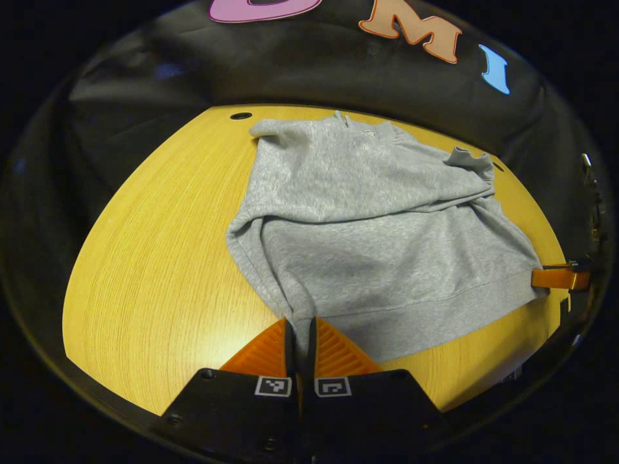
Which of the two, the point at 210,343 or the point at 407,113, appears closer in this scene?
the point at 210,343

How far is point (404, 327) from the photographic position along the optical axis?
0.478 feet

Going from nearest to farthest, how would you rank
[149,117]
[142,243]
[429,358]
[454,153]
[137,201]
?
[429,358] → [142,243] → [137,201] → [454,153] → [149,117]

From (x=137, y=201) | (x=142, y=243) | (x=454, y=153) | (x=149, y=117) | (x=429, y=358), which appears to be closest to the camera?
(x=429, y=358)

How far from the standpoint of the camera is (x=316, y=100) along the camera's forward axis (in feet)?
1.39

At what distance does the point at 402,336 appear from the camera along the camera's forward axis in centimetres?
14.1

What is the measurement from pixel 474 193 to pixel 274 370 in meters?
0.35

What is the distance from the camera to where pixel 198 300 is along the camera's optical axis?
15.5 cm

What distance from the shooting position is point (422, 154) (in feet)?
1.12

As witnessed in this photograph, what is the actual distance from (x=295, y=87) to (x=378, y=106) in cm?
21.8

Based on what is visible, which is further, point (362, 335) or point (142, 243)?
point (142, 243)

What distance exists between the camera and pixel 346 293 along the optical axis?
0.16m

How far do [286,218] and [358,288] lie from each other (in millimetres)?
101

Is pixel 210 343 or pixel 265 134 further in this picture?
pixel 265 134

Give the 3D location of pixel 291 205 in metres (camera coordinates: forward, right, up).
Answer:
(0.205, -0.018, 0.030)

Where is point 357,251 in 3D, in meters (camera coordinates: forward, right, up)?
(0.190, 0.045, -0.020)

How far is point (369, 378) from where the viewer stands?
2.52 inches

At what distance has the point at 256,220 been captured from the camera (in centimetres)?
19.5

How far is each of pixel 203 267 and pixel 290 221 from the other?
0.10 metres

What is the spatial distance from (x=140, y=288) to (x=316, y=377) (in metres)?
0.19

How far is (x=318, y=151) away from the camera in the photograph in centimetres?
21.3

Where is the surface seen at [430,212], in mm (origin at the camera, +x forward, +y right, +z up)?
(239, 159, 30)

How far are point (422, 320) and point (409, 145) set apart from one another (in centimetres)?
36.3
